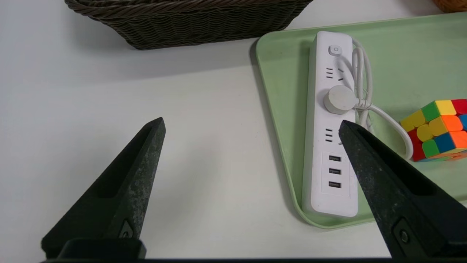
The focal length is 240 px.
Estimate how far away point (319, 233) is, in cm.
25.2
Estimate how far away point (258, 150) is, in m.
0.285
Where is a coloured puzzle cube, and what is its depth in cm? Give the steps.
Position in the image: (435, 126)
Opposite edges: (433, 101), (435, 160)
Size in the image = √((435 - 433)² + (160 - 101)²) = 59 px
Physical size ≈ 6.8 cm
Distance = focal length · physical size / size in the image = 240 · 6.8 / 59 = 27.7 cm
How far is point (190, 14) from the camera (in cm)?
26.2
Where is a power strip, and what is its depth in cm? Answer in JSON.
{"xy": [330, 197], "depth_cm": 23.4}
